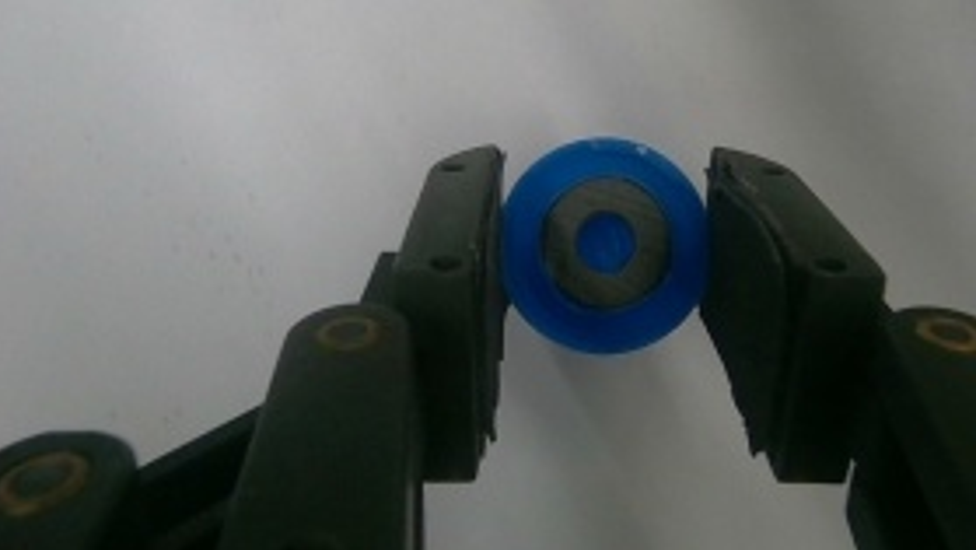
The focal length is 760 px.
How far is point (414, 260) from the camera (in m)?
0.077
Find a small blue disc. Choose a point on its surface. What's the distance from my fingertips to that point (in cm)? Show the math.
Where the fingertips would meet: pixel (603, 250), depth ~ 11.2 cm
Small blue disc: pixel (603, 211), depth ~ 8.9 cm
Ahead = object depth - fingertip depth = 8.9 - 11.2 = -2.3 cm
Right of the fingertips ~ -0.2 cm
Down from the fingertips ~ -0.6 cm
Distance = sqrt(ahead**2 + right**2 + down**2) = sqrt((-2.3)**2 + (-0.2)**2 + (-0.6)**2) = 2.4 cm
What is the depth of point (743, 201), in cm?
9.1
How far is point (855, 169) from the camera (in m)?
0.137
